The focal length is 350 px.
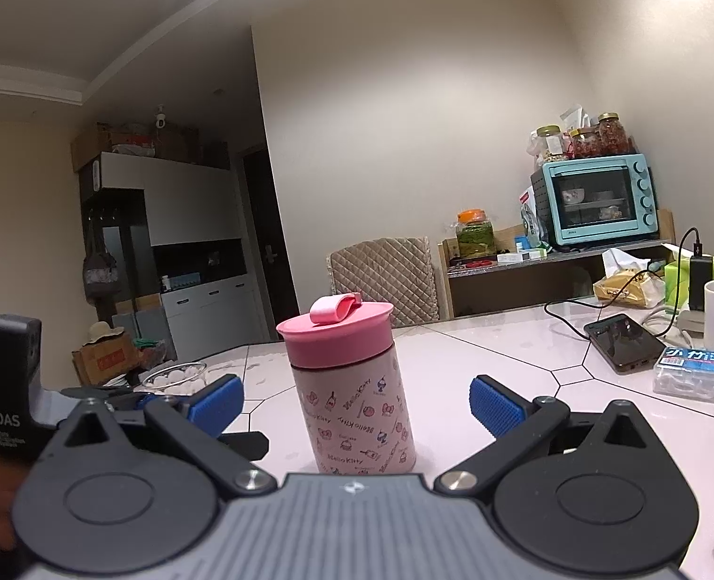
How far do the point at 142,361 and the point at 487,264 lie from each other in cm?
204.9

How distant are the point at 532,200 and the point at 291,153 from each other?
1058mm

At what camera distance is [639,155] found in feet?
2.759

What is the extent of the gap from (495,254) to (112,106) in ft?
8.319

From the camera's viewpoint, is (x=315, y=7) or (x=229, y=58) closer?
(x=315, y=7)

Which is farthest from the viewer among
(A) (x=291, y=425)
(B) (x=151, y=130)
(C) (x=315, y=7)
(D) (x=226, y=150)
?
(D) (x=226, y=150)

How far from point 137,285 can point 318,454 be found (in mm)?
2504

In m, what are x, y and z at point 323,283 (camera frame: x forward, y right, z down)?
(1.574, -0.150, -0.029)

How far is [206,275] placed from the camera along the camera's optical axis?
2911mm

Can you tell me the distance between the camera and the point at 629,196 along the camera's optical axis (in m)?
0.900

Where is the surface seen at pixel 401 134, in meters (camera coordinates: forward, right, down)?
(1.370, 0.184, -0.651)

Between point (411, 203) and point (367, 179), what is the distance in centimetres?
21.8

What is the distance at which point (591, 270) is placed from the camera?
97.7cm

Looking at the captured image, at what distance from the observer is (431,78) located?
1.289 m

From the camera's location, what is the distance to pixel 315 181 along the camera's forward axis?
1.515 meters

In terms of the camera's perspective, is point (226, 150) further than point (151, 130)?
Yes

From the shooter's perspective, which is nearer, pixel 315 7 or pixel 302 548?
pixel 302 548

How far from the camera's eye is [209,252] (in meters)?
2.950

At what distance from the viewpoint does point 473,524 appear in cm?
4.0

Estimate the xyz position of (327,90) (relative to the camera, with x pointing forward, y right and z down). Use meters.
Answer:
(1.430, -0.132, -0.916)

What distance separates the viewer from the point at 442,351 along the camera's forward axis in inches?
20.86

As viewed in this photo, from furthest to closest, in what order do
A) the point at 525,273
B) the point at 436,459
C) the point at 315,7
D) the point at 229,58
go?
the point at 229,58 > the point at 315,7 > the point at 525,273 > the point at 436,459

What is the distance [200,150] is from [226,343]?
1680mm
